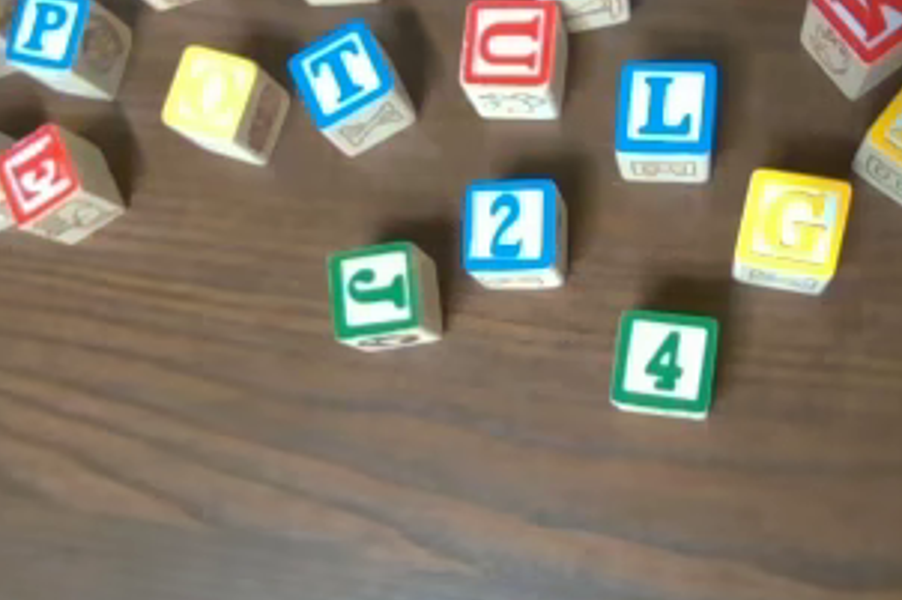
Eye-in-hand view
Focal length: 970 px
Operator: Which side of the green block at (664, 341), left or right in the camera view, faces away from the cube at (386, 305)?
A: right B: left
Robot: A
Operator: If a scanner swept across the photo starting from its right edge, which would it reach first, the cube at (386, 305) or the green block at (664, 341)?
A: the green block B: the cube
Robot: A
